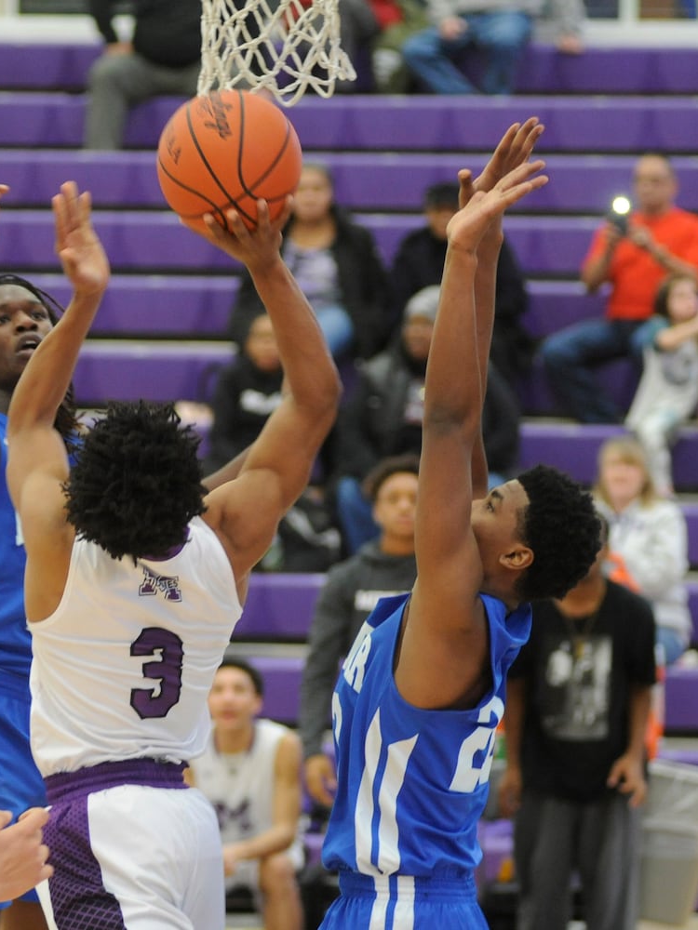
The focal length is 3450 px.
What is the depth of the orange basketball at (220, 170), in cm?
729.4
